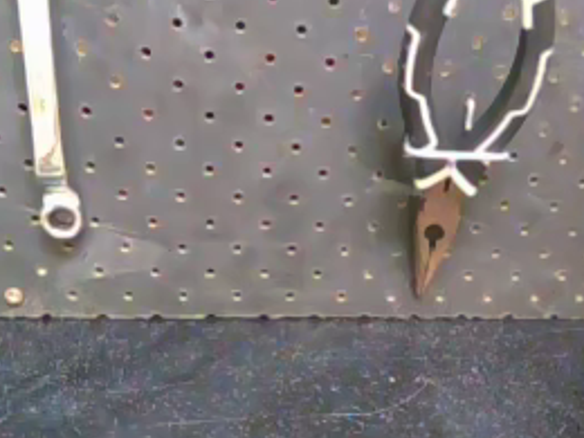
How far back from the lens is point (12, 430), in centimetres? 30 centimetres
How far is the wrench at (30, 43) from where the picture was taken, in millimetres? 311 millimetres
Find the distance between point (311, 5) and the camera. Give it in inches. 12 inches
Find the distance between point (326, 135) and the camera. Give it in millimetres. 336 millimetres
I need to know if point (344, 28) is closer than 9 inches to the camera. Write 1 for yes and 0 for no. 0
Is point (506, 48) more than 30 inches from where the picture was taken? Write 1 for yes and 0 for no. 0
